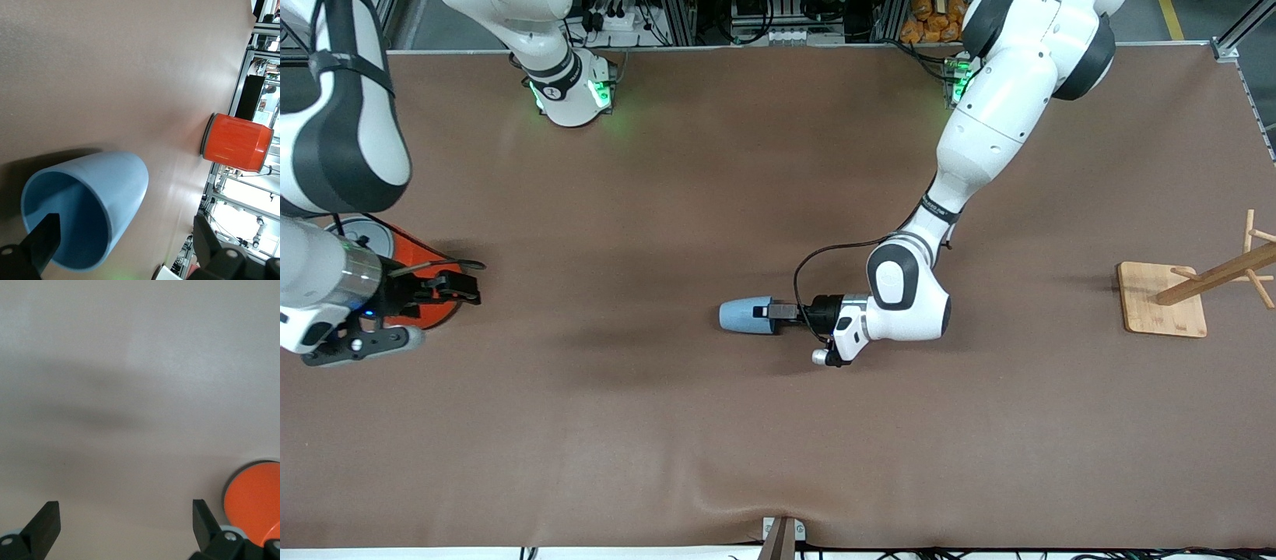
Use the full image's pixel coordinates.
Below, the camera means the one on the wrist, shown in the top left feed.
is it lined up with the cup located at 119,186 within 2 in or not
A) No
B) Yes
B) Yes
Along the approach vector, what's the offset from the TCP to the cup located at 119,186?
0.8 cm
